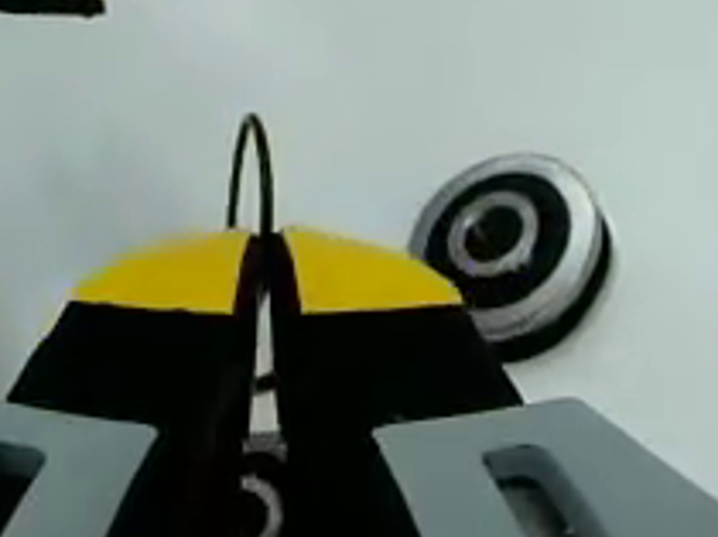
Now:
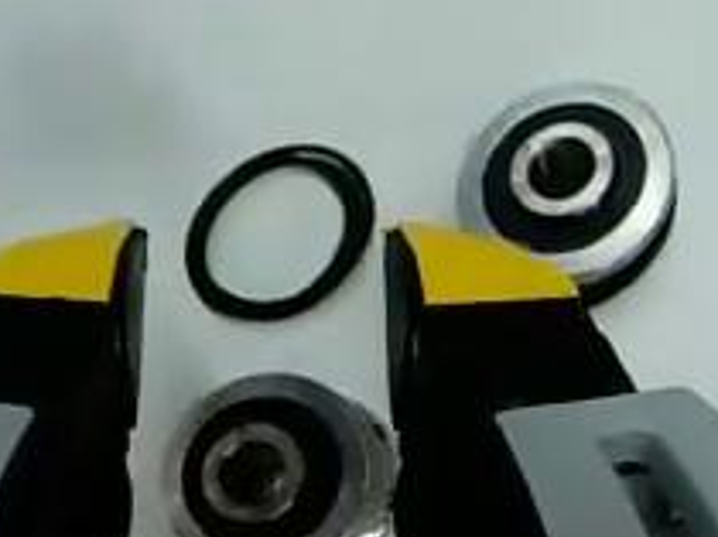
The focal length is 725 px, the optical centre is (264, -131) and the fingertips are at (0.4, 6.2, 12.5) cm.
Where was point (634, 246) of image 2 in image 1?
[561, 300]
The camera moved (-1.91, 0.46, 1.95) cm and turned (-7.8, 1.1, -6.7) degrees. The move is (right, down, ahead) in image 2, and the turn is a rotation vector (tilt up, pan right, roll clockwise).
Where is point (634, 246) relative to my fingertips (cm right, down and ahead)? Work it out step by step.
In image 1: (561, 300)
Lens distortion: too large to triangulate
Estimated depth ≈ 10.2 cm
Right of the camera ≈ 6.4 cm
Down from the camera ≈ 6.6 cm
From the fingertips = (right, down, depth) − fingertips = (6.4, 6.6, 10.2) − (0.4, 6.2, 12.5) = (6.0, 0.4, -2.3) cm
Between the fingers? no
